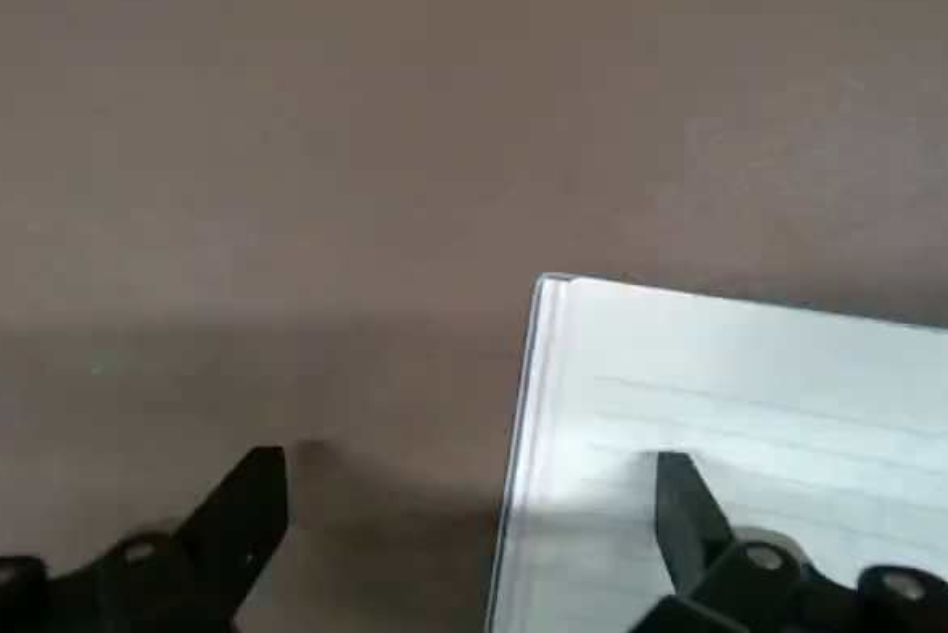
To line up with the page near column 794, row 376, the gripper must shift right.
